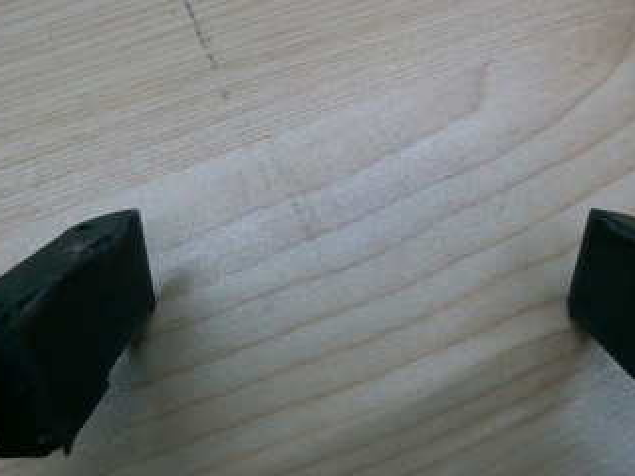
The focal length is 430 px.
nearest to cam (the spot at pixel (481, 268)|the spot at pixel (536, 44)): The spot at pixel (481, 268).
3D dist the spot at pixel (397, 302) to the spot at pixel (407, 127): 47 millimetres.
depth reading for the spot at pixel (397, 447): 84 millimetres.
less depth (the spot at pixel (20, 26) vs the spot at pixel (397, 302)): The spot at pixel (397, 302).
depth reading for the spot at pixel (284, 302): 95 millimetres.
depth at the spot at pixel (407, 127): 113 millimetres.
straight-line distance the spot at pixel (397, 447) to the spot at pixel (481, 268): 43 millimetres.
